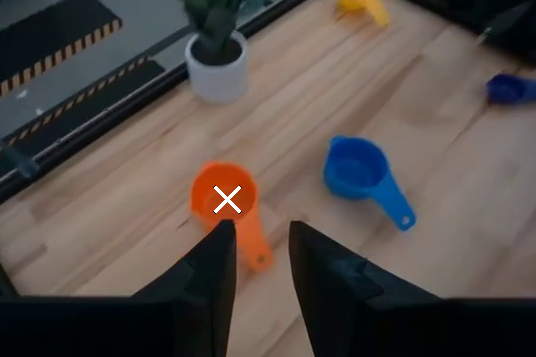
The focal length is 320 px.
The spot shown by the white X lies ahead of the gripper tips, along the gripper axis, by 298 millimetres.
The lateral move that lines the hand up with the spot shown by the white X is 24 millimetres left.
